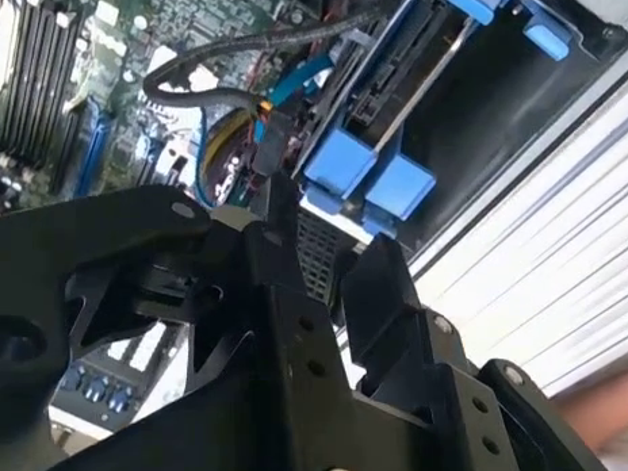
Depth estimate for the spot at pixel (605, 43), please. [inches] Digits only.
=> 7.2
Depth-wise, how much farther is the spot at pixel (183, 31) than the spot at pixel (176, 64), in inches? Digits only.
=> 5.6
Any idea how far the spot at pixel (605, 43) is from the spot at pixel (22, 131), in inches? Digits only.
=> 15.9
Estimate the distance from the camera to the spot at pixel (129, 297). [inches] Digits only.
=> 4.0
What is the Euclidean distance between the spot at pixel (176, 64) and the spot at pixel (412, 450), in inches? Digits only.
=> 6.8
